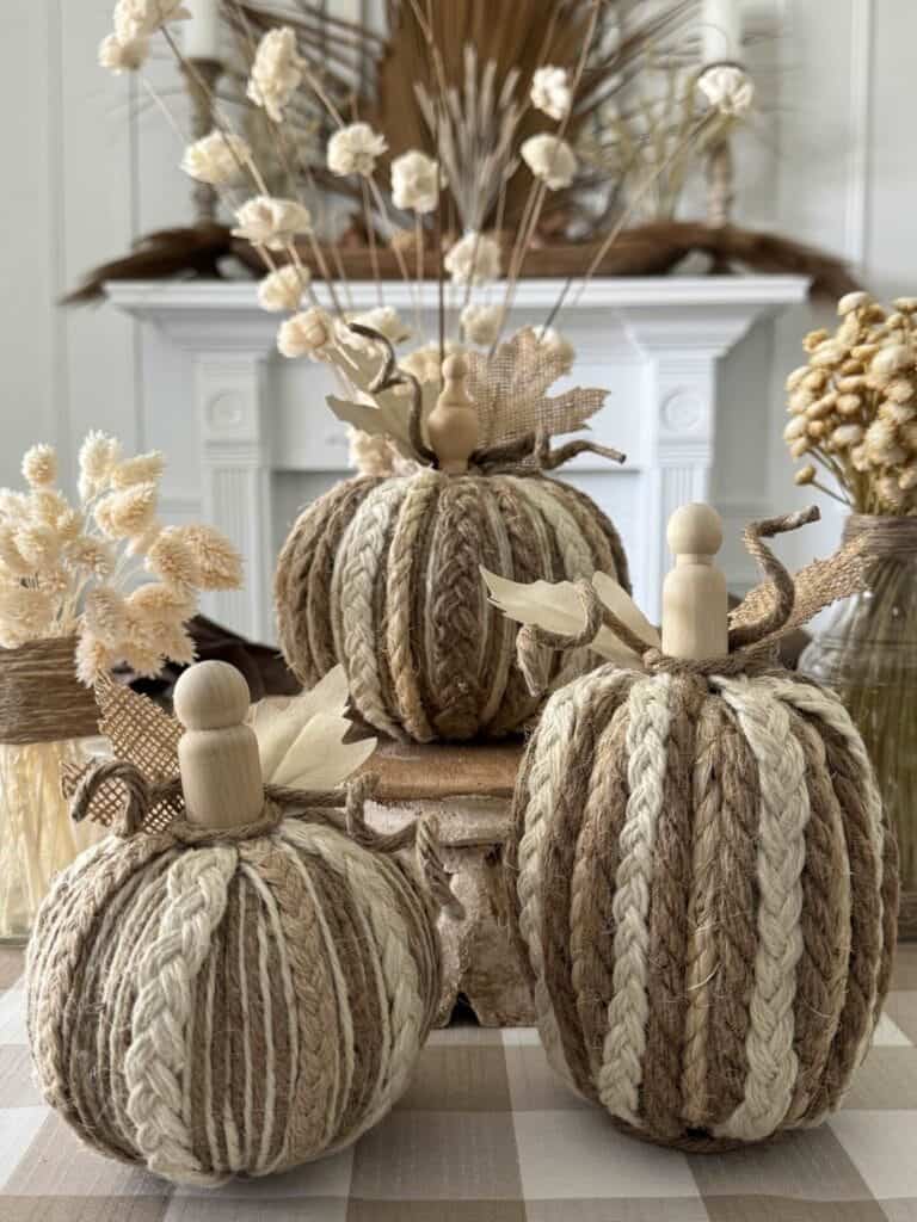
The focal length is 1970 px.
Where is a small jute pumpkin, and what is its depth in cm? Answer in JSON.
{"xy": [702, 863], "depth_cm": 74.1}
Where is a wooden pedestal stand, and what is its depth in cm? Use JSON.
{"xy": [471, 862], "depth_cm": 91.3}
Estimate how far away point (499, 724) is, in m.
0.973
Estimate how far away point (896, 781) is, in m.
0.999
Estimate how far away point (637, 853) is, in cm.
74.6
